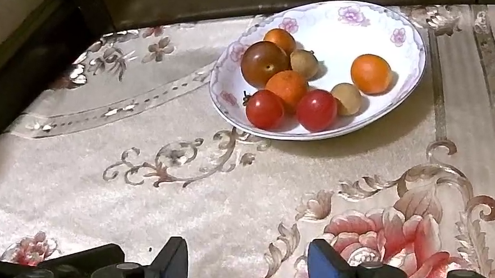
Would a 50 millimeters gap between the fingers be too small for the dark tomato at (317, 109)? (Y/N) N
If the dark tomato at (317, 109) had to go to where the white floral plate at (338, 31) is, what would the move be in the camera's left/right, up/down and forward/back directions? right 37 millimeters, up 83 millimeters, forward 89 millimeters
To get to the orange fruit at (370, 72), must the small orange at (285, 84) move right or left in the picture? right
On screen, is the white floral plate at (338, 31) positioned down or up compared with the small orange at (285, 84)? up
